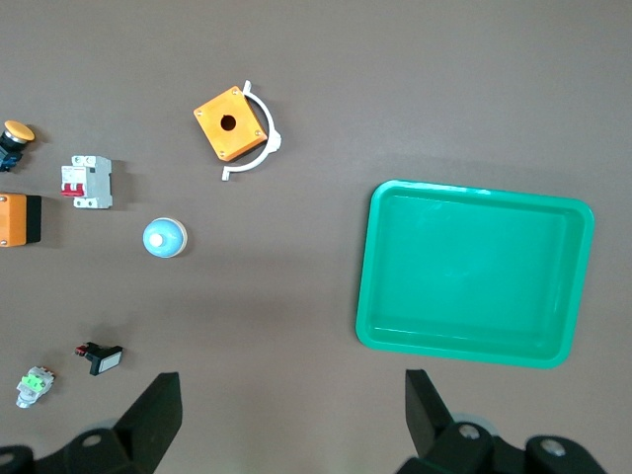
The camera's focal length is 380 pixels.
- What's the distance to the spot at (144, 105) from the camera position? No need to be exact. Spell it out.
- fifty-nine centimetres
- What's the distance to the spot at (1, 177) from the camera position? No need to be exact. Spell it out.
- sixty-one centimetres
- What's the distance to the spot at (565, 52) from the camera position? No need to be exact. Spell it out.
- fifty-six centimetres
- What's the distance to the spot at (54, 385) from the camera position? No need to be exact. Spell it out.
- sixty-five centimetres
